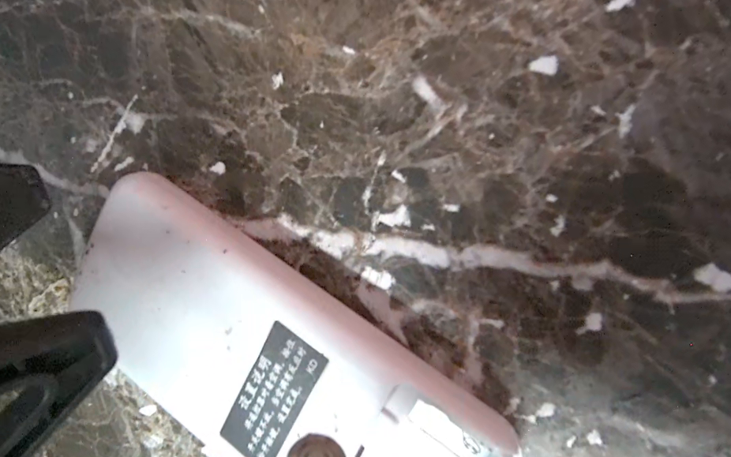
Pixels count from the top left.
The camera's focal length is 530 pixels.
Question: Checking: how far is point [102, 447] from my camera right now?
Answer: 183 mm

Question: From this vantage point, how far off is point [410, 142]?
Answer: 144 mm

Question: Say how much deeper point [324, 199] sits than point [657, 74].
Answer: 23 mm

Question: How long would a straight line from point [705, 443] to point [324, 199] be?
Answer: 107 mm

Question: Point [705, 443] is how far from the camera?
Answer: 135 mm

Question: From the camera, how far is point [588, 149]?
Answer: 134 mm

